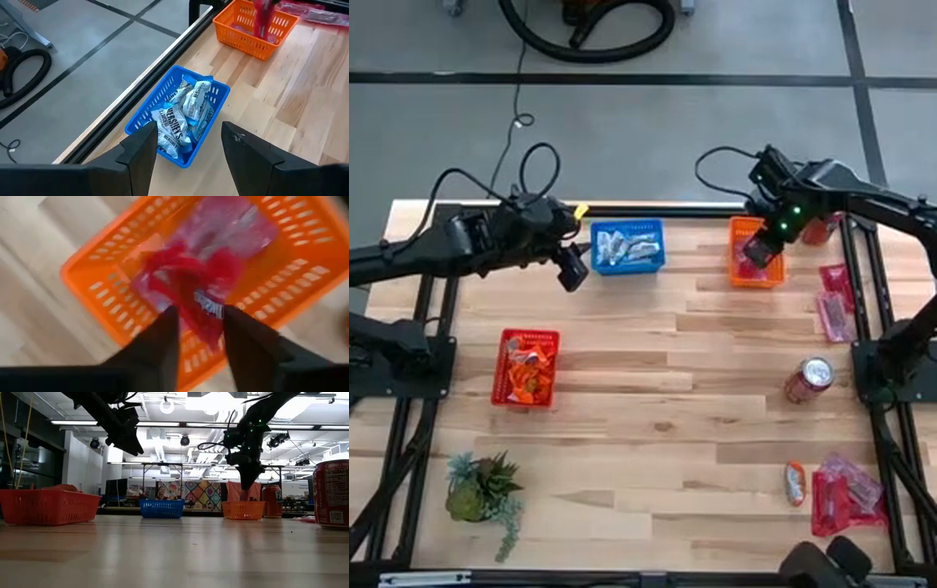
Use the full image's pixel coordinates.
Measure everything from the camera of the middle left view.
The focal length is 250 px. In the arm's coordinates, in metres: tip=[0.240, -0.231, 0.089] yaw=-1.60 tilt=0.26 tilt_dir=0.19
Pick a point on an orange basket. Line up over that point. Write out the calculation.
Orange basket: pixel (311, 250)
Spot straight below the gripper: (200, 282)
Error right in the image ≈ 0.078 m
Error up in the image ≈ 0.028 m
Image right, in the arm's axes = (cos(yaw), sin(yaw)) = (cos(-1.60), sin(-1.60)) = (-0.029, -1.000)
Image up, in the arm's axes = (-sin(yaw), cos(yaw)) = (1.000, -0.029)
Move = error right × image right + error up × image up = 0.078 × (-0.029, -1.000) + 0.028 × (1.000, -0.029) = (0.026, -0.079) m
Target = tip + move = (0.240, -0.231) + (0.026, -0.079) = (0.266, -0.310) m
Length of the move = √(0.026² + (-0.079)²) = 0.083 m
Lined up before the move (within 0.02 m)? 0.083 ≥ 0.02, so no
